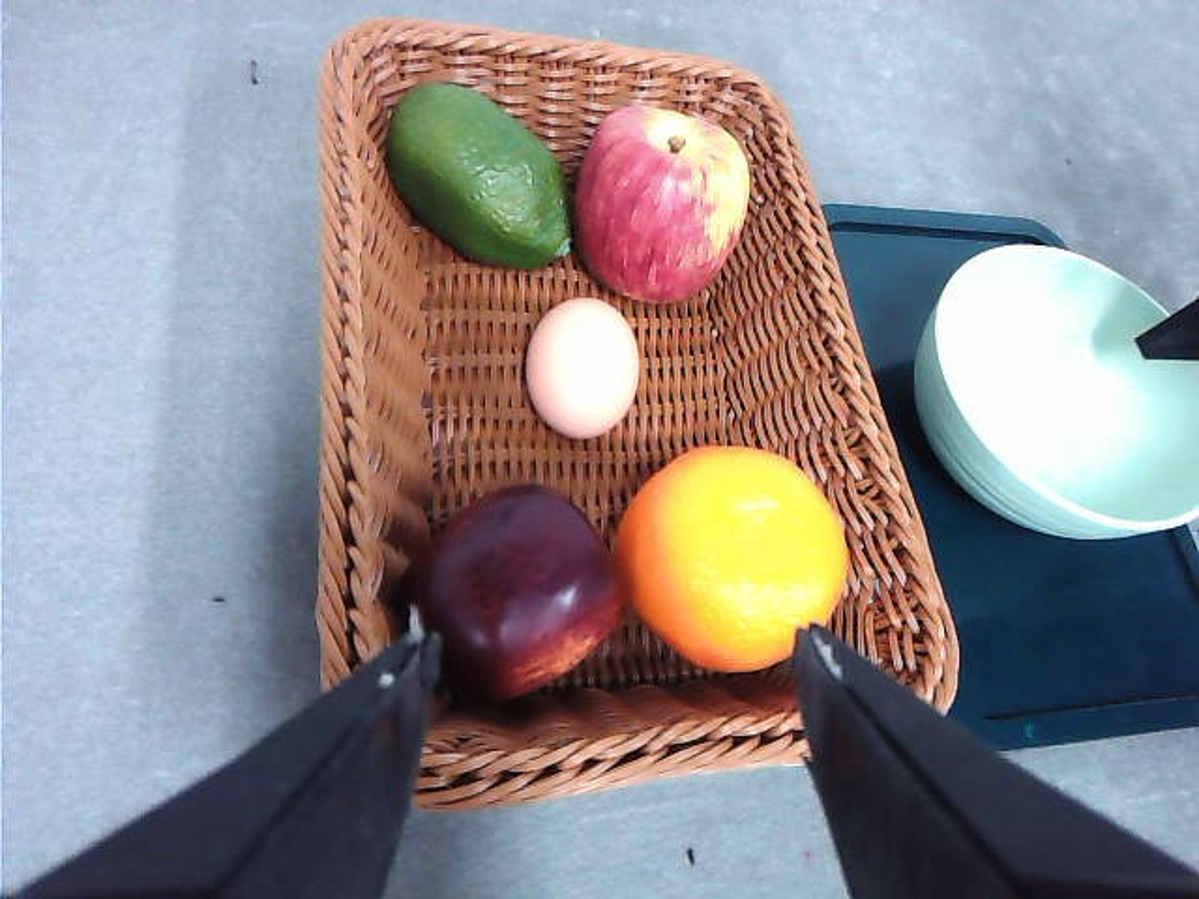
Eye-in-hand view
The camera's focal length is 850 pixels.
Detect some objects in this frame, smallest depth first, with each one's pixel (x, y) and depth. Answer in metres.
1. red apple: [519, 587]; 0.244 m
2. orange fruit: [725, 551]; 0.266 m
3. egg: [581, 364]; 0.310 m
4. red apple: [662, 197]; 0.319 m
5. brown wicker basket: [426, 412]; 0.322 m
6. green avocado: [465, 167]; 0.323 m
7. dark blue tray: [1061, 639]; 0.366 m
8. light green bowl: [1036, 394]; 0.413 m

